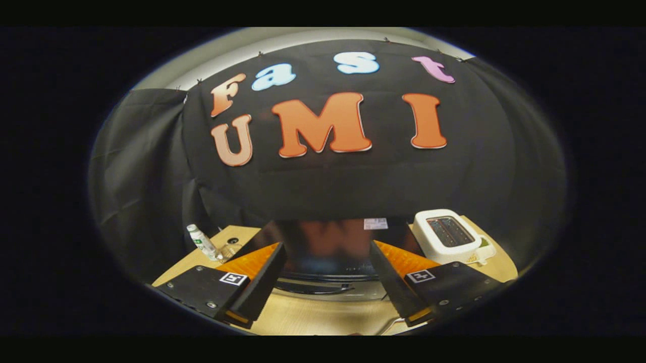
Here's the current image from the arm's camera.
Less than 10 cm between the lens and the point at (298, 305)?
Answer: No
